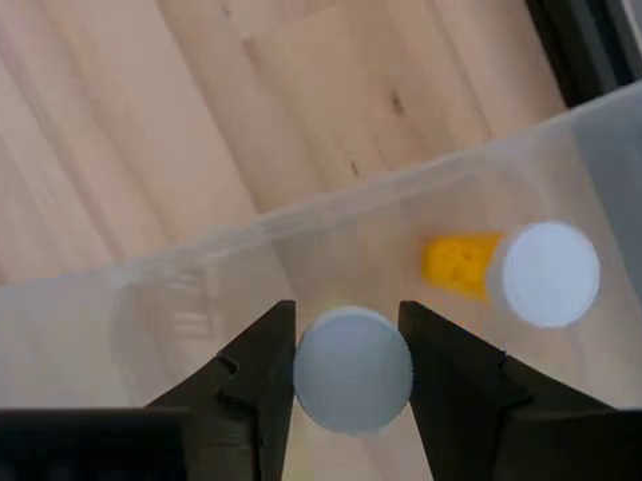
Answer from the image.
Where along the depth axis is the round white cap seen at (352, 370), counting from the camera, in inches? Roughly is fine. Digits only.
4
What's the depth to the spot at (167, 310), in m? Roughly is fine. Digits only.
0.17
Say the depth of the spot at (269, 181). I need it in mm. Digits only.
168
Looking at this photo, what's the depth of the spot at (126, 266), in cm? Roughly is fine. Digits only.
17
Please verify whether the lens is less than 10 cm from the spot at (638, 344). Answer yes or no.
no
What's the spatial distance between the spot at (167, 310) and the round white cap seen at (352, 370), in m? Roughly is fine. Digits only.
0.10
